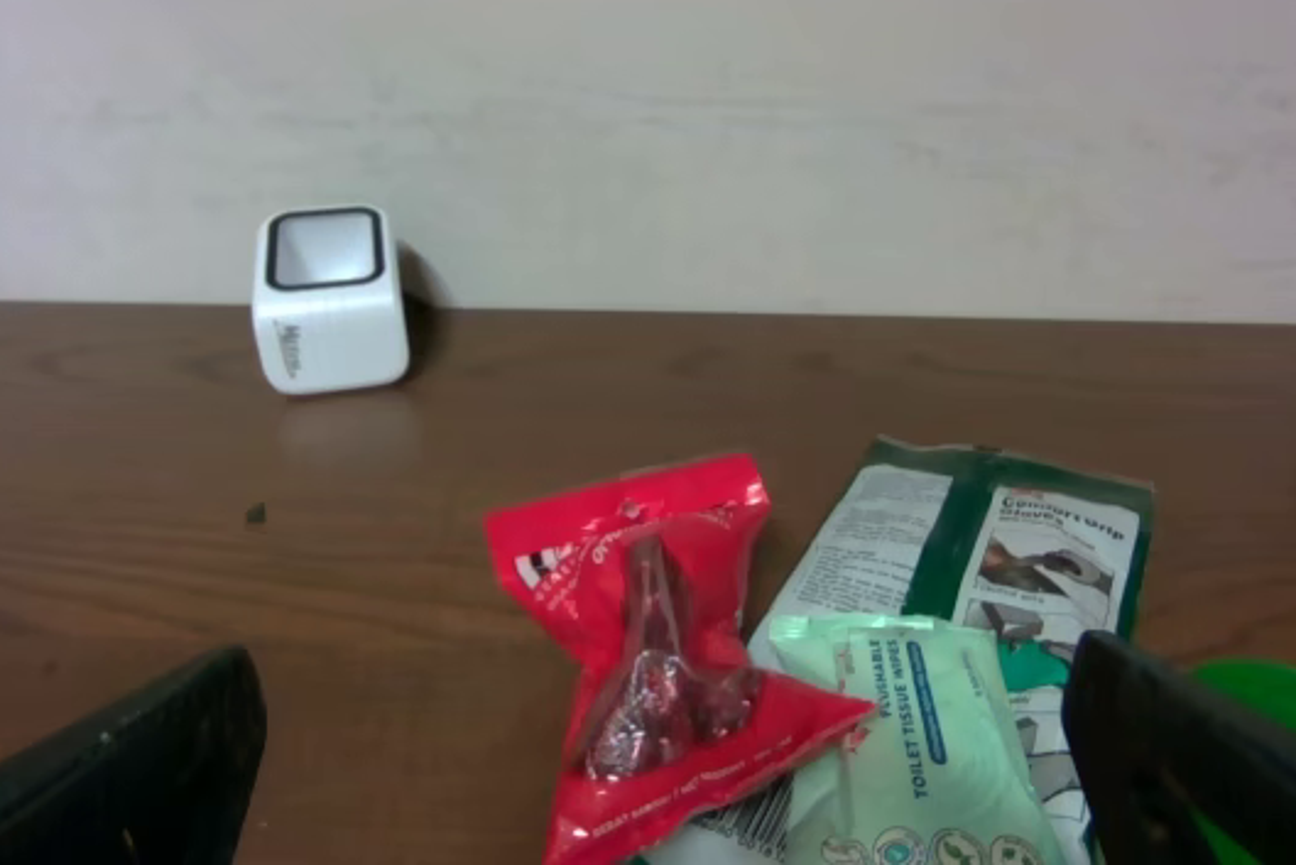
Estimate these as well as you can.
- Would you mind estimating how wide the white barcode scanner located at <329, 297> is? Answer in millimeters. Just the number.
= 84
